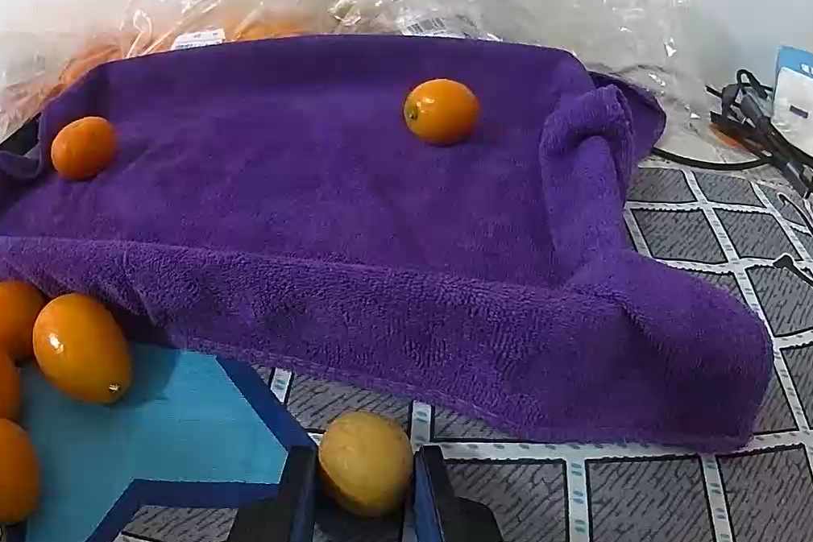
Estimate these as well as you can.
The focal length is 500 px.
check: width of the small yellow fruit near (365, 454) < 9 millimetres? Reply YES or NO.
NO
